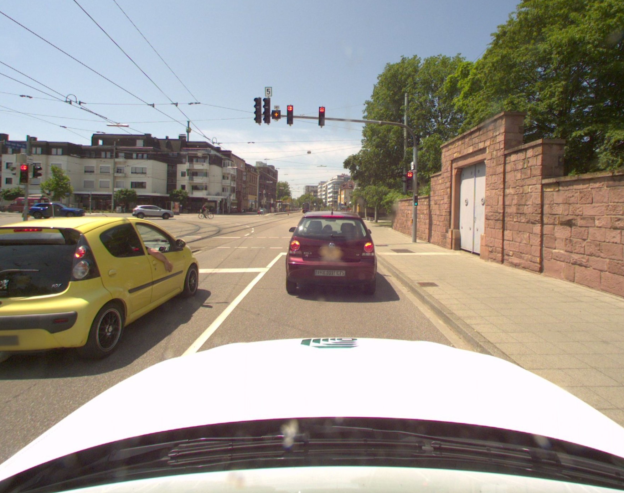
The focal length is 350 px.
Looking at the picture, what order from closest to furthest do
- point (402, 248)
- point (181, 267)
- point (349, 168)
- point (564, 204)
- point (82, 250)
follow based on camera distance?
point (82, 250)
point (181, 267)
point (564, 204)
point (402, 248)
point (349, 168)

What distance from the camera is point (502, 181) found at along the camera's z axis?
8547 mm

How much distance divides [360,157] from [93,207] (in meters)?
52.2

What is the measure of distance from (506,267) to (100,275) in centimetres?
817

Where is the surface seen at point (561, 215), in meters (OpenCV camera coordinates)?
(4.84, -0.59, 6.51)

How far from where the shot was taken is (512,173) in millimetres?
8145

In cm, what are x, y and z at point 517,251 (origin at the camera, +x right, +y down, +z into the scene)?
(489, 10, 808)

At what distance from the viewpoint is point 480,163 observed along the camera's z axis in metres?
10.4

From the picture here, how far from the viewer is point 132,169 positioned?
65.9 m

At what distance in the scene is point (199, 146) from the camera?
73756 mm

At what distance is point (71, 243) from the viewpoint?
12.0ft

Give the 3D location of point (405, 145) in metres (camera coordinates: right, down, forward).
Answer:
(6.77, -7.27, 24.25)

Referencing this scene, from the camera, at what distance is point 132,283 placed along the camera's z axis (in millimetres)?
4261

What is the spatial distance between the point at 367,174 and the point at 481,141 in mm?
19887

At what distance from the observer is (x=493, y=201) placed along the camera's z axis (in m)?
9.08

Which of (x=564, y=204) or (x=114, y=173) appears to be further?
(x=114, y=173)

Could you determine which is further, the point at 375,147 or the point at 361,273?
the point at 375,147

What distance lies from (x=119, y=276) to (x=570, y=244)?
7.39 meters

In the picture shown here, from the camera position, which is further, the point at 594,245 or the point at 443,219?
the point at 443,219

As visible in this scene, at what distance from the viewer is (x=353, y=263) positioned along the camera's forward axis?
5908mm

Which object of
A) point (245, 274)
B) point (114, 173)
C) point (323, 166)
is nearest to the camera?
point (245, 274)

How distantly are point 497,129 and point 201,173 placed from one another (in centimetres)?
7010

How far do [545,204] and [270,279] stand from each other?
598 cm
